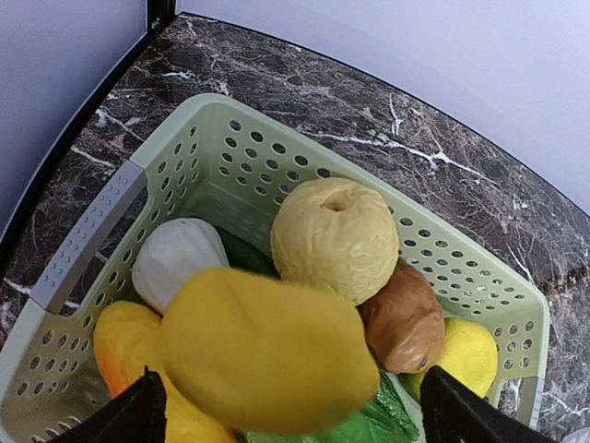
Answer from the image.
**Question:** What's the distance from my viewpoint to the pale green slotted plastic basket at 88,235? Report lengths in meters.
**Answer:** 0.12 meters.

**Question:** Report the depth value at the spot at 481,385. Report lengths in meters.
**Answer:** 0.17 meters.

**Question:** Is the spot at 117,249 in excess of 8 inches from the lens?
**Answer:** No.

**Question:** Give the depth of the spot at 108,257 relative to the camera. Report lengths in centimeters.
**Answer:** 15 centimeters.

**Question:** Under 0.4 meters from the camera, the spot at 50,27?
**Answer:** Yes.

